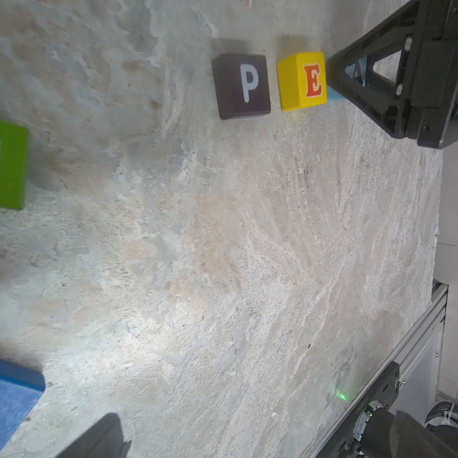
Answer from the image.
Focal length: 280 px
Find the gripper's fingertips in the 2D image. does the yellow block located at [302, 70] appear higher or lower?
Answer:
higher
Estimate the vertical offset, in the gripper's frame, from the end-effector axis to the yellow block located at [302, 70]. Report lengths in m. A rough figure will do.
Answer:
up 0.11
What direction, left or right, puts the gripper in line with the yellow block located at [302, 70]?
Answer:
right
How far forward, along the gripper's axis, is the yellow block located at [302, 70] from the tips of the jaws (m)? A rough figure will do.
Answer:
0.15
